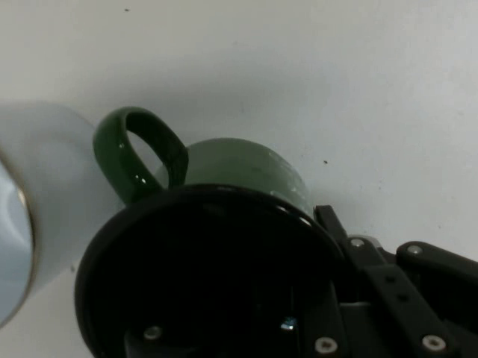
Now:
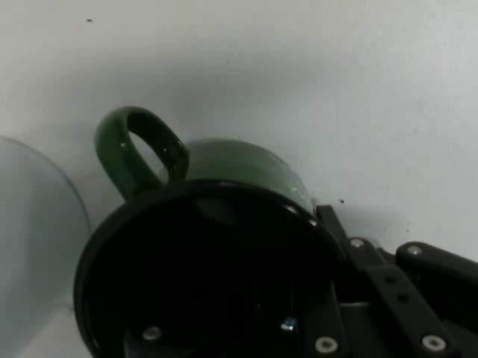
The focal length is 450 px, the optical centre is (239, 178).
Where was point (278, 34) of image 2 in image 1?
[275, 22]
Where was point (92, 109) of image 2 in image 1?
[126, 81]
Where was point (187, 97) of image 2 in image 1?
[201, 72]
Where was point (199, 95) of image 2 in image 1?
[211, 71]
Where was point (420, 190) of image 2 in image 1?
[389, 153]
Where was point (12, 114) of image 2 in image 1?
[62, 84]
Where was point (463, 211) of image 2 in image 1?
[426, 172]
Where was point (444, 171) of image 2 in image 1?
[409, 137]
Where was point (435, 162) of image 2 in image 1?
[402, 130]
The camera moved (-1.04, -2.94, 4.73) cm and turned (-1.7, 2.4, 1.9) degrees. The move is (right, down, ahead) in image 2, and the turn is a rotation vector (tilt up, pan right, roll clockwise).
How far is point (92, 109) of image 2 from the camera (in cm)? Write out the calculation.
Match in image 1: (126, 81)
Lens distortion: small
Without the rotation = (126, 81) rotated by (1.7, -2.4, -1.9) degrees = (101, 70)
Disparity in y = 70 - 109 = -39 px
Pixels from centre = 70 - 178 = -108 px
Depth = (focal length · move down - pixels from centre · move ahead) / disparity = (450 · (-2.94) - (-108) · 4.73) / (-39) = (-1323 - (-510.84)) / (-39) = -812.16 / (-39) = 20.8 cm
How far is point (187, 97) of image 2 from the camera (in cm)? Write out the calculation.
Match in image 1: (201, 72)
Lens distortion: small
Without the rotation = (201, 72) rotated by (1.7, -2.4, -1.9) degrees = (178, 59)
Disparity in y = 59 - 97 = -38 px
Pixels from centre = 59 - 178 = -119 px
Depth = (focal length · move down - pixels from centre · move ahead) / disparity = (450 · (-2.94) - (-119) · 4.73) / (-38) = (-1323 - (-562.87)) / (-38) = -760.13 / (-38) = 20.0 cm
